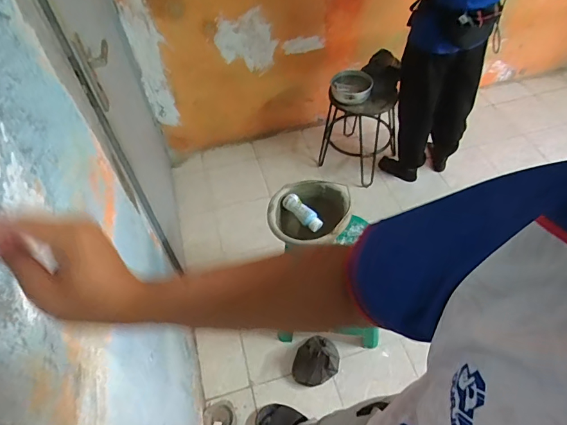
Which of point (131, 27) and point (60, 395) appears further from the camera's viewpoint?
point (131, 27)

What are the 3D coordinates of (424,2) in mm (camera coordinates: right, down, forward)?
(500, -746, 1425)

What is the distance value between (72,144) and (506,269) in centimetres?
89.5

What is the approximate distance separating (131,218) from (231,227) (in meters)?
0.75

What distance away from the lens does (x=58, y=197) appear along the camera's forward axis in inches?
29.33

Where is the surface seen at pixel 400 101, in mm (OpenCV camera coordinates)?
(555, -525, 1909)

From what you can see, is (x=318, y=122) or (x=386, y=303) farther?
(x=318, y=122)

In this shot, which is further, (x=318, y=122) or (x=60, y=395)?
(x=318, y=122)

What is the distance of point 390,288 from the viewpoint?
371 mm

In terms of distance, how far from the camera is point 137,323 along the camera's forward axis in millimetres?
368

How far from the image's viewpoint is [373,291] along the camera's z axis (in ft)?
1.26

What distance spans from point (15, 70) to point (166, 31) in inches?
64.49

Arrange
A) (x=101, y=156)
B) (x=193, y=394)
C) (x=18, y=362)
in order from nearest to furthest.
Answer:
(x=18, y=362) < (x=101, y=156) < (x=193, y=394)

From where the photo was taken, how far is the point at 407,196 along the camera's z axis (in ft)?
6.50

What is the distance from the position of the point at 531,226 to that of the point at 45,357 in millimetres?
616

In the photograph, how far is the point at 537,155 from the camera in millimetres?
2079

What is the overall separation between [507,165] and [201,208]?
1.58 metres

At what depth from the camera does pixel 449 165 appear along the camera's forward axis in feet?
6.62

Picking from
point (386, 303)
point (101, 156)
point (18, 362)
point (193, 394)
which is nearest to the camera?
point (386, 303)

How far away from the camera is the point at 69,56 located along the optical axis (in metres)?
1.01

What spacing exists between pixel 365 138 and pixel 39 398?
209.1 centimetres

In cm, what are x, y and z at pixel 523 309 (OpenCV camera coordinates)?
(13.2, 5.3, 21.9)

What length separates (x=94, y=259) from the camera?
351mm
